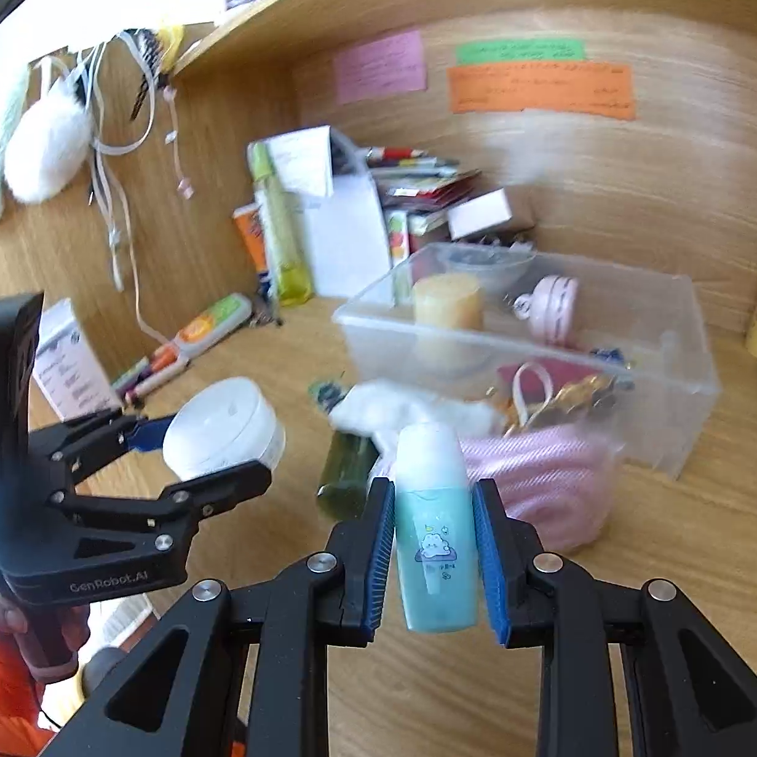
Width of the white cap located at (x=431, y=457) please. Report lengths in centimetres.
The white cap located at (x=431, y=457) is approximately 2.2 cm in width.

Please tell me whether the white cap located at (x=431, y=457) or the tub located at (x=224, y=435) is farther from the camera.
Depth comparison of the white cap located at (x=431, y=457) and the tub located at (x=224, y=435): the farther is the tub.

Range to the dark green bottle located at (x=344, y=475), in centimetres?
The dark green bottle located at (x=344, y=475) sits 19.6 cm from the camera.

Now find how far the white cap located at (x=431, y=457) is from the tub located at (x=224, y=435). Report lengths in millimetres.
The distance separating the tub located at (x=224, y=435) and the white cap located at (x=431, y=457) is roughly 100 mm.

